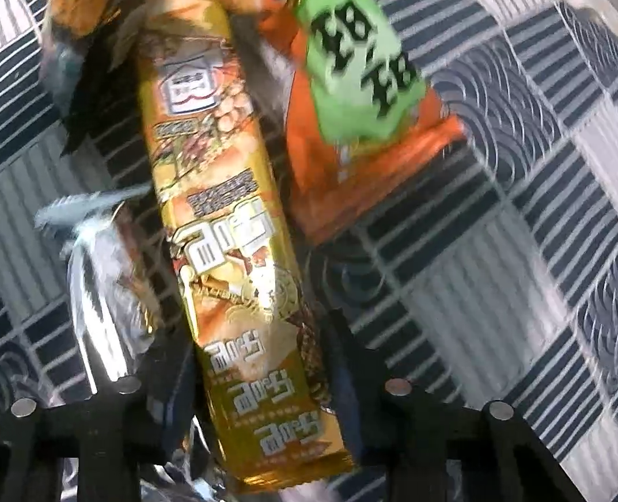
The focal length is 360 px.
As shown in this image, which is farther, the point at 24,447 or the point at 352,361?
the point at 352,361

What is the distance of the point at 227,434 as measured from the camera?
9.6cm

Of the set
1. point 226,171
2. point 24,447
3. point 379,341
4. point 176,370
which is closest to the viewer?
point 24,447

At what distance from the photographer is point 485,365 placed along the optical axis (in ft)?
0.465

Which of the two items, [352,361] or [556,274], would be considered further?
[556,274]

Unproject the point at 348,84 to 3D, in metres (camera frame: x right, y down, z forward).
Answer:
(0.013, -0.051, 0.100)

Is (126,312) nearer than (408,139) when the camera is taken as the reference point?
Yes

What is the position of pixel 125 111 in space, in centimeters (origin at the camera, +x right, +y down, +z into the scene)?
(-7.9, -6.1, 13.2)

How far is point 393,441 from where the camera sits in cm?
6.6

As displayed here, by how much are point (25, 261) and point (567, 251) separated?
26.3 cm

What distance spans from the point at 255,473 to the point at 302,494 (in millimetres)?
42

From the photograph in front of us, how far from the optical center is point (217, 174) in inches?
4.16

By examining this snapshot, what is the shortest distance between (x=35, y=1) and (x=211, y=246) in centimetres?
19.1

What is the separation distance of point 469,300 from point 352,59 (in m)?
0.109

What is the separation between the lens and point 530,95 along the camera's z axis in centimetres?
15.9

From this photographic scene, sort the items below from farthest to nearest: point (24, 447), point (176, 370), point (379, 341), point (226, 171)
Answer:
point (379, 341) → point (226, 171) → point (176, 370) → point (24, 447)

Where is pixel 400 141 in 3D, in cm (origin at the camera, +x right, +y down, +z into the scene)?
(3.4, -3.9, 12.4)

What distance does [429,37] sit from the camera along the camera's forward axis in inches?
5.90

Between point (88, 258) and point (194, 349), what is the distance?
4.6cm

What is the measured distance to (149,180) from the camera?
0.133 metres

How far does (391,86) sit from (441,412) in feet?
0.317

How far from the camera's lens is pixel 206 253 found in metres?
0.103

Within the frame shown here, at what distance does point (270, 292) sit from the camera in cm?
10.4
